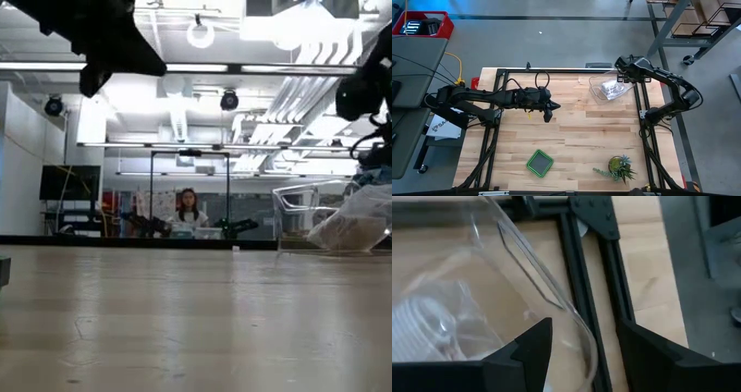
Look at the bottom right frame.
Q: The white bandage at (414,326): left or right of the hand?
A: Left, that's it.
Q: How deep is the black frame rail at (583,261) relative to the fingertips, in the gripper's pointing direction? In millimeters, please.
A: 125 mm.
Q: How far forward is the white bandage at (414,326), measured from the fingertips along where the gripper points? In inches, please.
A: Close to 2.1 in.
